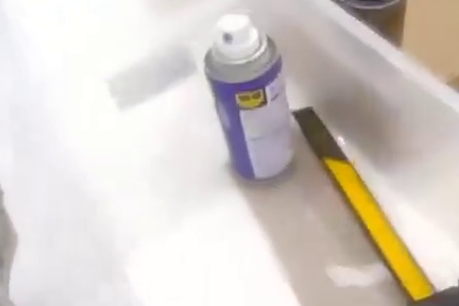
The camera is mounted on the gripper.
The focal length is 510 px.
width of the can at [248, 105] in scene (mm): 41
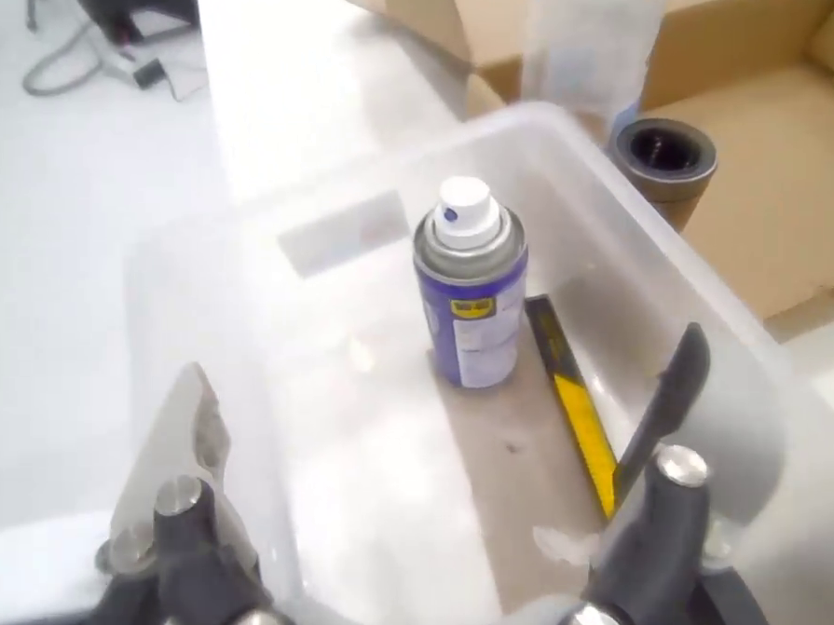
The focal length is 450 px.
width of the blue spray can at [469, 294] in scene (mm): 41
